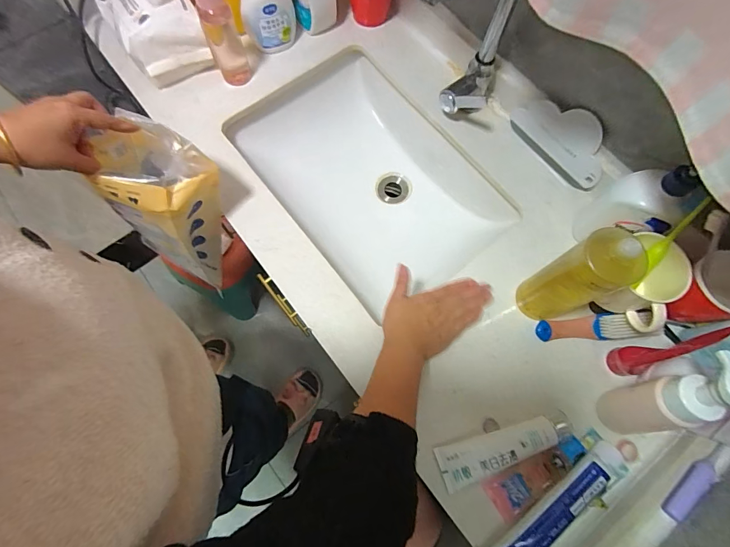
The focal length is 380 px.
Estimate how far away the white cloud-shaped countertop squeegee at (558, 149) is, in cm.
57.9
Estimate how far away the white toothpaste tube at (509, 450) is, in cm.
47.3
